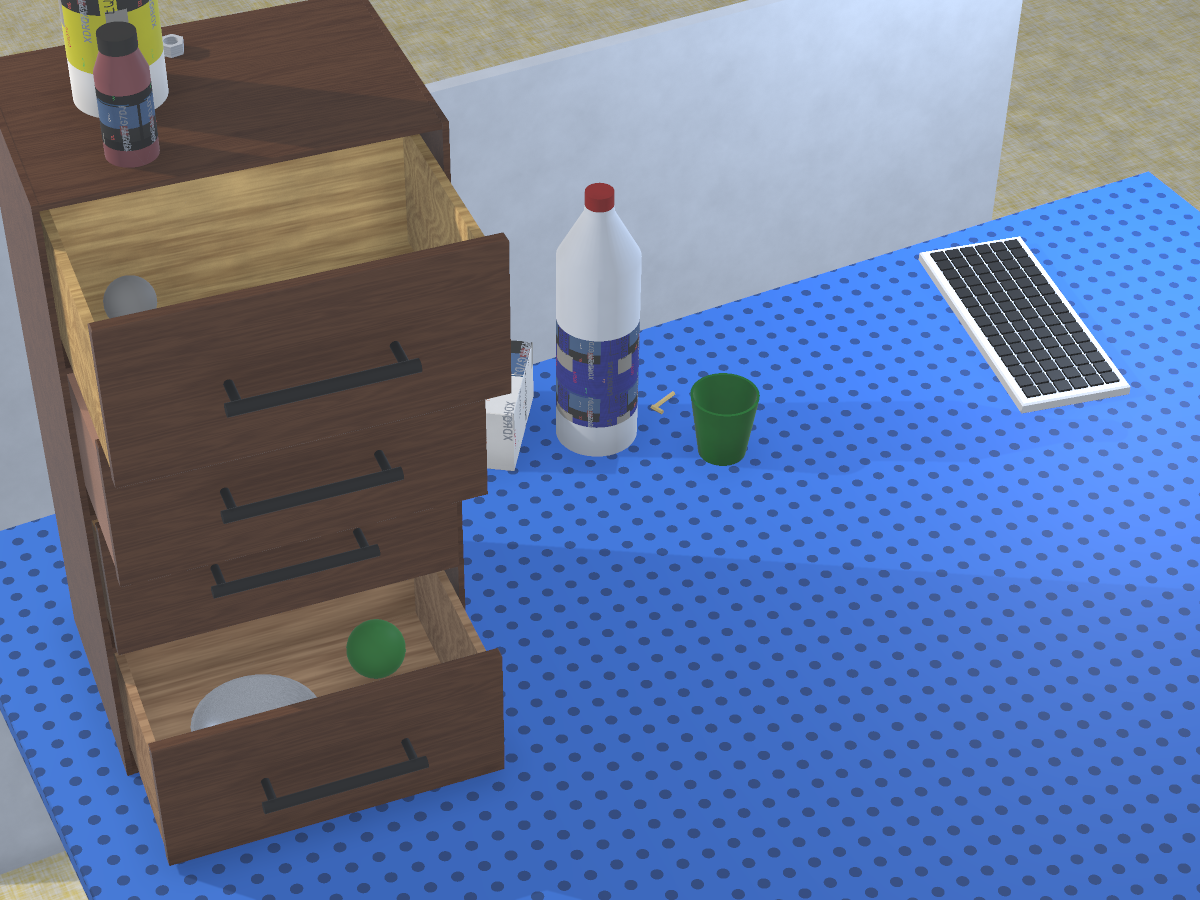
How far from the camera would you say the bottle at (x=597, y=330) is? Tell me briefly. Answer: 2.45 m, roughly.
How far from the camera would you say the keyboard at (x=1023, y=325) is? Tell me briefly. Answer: 2.72 m, roughly.
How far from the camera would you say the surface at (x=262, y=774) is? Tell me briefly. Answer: 2.08 m, roughly.
